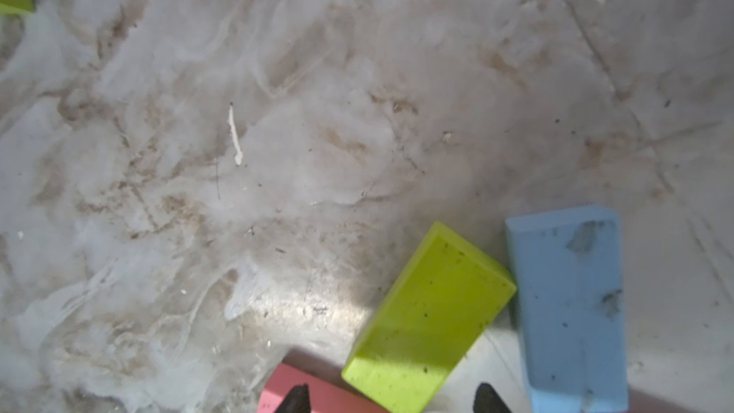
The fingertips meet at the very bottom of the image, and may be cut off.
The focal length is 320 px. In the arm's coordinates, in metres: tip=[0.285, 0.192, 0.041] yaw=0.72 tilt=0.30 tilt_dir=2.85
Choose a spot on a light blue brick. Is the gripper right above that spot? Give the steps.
Light blue brick: at (568, 313)
Where the gripper would land: (402, 369)
Error right in the image ~ 0.050 m
Error up in the image ~ 0.024 m
Image right, in the arm's axes = (cos(yaw), sin(yaw)) = (cos(0.72), sin(0.72)) = (0.752, 0.659)
Image up, in the arm's axes = (-sin(yaw), cos(yaw)) = (-0.659, 0.752)
Move = error right * image right + error up * image up = 0.050 * (0.752, 0.659) + 0.024 * (-0.659, 0.752) = (0.022, 0.051) m
Target = tip + move = (0.285, 0.192) + (0.022, 0.051) = (0.307, 0.243) m
Length of the move = sqrt(0.022**2 + 0.051**2) = 0.056 m
Lined up (within 0.02 m)? 0.056 >= 0.02, so no
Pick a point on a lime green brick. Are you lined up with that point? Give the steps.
Lime green brick: at (430, 319)
Where the gripper would land: (402, 369)
Error right in the image ~ 0.009 m
Error up in the image ~ 0.018 m
Image right, in the arm's axes = (cos(yaw), sin(yaw)) = (cos(0.72), sin(0.72)) = (0.752, 0.659)
Image up, in the arm's axes = (-sin(yaw), cos(yaw)) = (-0.659, 0.752)
Move = error right * image right + error up * image up = 0.009 * (0.752, 0.659) + 0.018 * (-0.659, 0.752) = (-0.005, 0.019) m
Target = tip + move = (0.285, 0.192) + (-0.005, 0.019) = (0.280, 0.211) m
Length of the move = sqrt((-0.005)**2 + 0.019**2) = 0.01965 m
Lined up (within 0.02 m)? 0.01965 < 0.02, so yes
